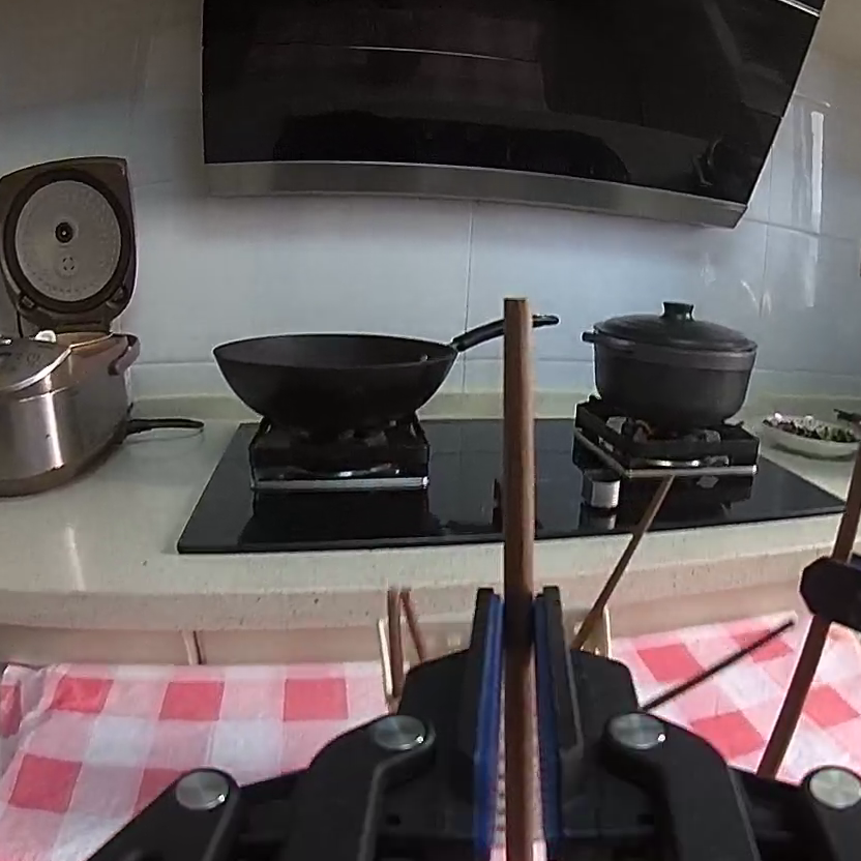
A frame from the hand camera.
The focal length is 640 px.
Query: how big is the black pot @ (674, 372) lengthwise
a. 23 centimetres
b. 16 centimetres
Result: a. 23 centimetres
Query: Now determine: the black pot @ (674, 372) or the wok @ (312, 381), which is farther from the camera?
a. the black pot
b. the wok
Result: a. the black pot
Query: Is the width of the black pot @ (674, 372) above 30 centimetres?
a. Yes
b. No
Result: b. No
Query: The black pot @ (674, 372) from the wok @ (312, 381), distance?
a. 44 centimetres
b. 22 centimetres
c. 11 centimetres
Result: a. 44 centimetres
